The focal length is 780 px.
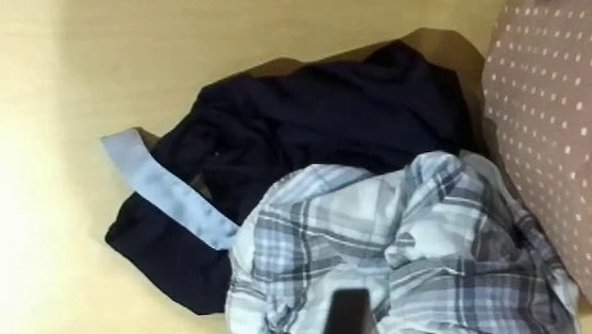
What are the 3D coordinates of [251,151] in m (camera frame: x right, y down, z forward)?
(-0.033, -0.011, 0.625)

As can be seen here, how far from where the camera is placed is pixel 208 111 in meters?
0.638

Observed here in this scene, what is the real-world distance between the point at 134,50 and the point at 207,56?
5.6cm

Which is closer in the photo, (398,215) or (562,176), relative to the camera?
(562,176)

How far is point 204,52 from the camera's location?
0.658m

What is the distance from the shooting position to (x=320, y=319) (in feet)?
1.999

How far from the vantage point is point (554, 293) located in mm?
512

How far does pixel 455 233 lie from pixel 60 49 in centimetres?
34.5

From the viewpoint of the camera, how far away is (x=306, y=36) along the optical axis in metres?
0.652

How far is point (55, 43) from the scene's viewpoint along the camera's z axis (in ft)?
2.177

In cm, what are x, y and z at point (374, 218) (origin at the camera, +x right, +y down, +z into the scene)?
(5.6, 3.7, 55.7)

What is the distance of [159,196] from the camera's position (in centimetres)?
65.3

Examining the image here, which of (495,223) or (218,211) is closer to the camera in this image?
(495,223)

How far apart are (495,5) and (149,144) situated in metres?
0.304

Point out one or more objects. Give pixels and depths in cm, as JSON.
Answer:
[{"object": "navy garment", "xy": [330, 113], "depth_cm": 59.6}, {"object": "cloth", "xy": [446, 284], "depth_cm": 50.4}]

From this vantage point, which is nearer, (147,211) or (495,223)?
(495,223)

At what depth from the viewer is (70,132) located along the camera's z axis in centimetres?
67.3

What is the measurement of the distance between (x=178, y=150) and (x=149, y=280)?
11.9 centimetres
